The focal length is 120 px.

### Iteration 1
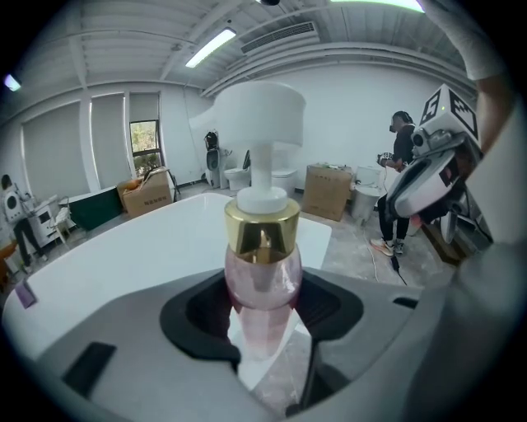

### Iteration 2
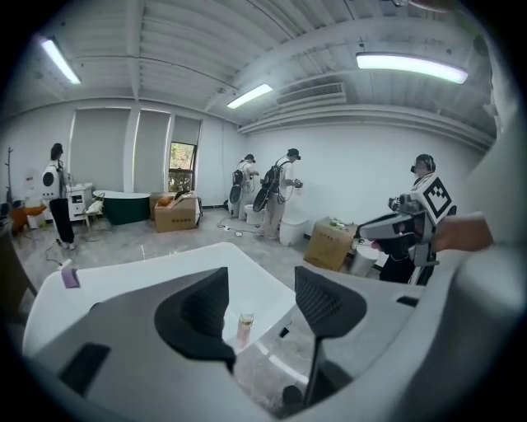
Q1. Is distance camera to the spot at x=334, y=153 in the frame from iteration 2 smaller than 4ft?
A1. No

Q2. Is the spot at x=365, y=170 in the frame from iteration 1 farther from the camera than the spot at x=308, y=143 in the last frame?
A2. No

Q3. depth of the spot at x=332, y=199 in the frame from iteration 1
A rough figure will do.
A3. 5ft

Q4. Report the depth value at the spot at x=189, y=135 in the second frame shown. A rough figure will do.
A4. 10ft

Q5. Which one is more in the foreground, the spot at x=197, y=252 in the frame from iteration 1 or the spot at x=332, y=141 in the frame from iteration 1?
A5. The spot at x=197, y=252 in the frame from iteration 1

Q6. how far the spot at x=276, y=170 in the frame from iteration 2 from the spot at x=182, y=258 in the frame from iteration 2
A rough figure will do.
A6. 6ft

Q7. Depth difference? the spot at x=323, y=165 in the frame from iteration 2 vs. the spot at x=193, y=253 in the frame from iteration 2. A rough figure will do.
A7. 5ft

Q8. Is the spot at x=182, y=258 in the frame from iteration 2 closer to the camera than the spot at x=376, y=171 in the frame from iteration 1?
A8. Yes

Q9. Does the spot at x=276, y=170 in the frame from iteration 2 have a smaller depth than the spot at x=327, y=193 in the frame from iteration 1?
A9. No

